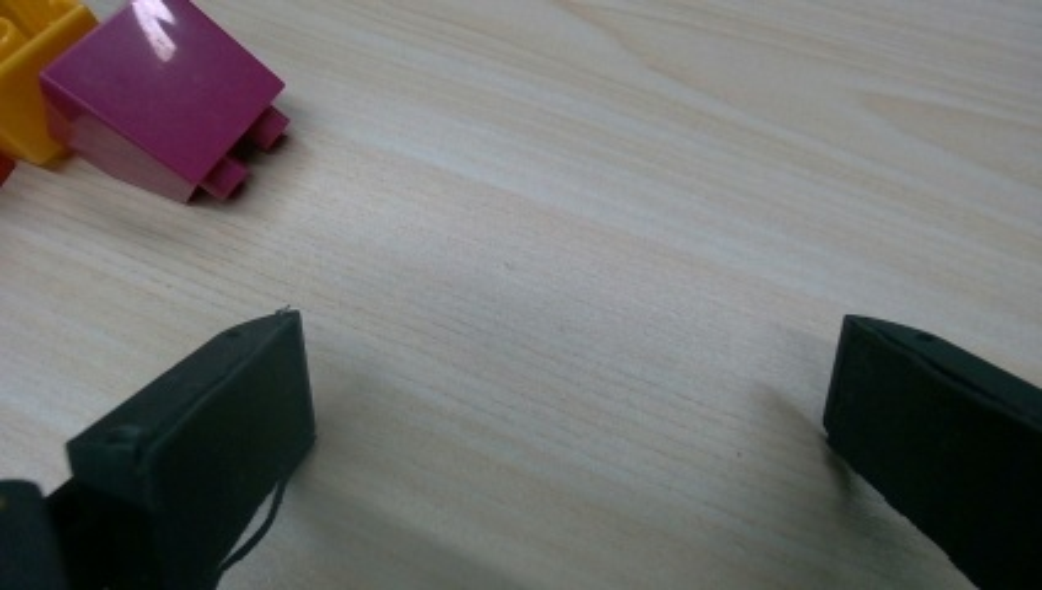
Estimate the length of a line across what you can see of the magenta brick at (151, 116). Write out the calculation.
Real size ≈ 4.2 cm
Endpoints: (105, 171), (225, 31)
Apparent size = √((225 − 105)² + (171 − 31)²) = 184 px
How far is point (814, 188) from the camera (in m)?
0.127
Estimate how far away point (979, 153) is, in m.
0.133
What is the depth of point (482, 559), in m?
0.089
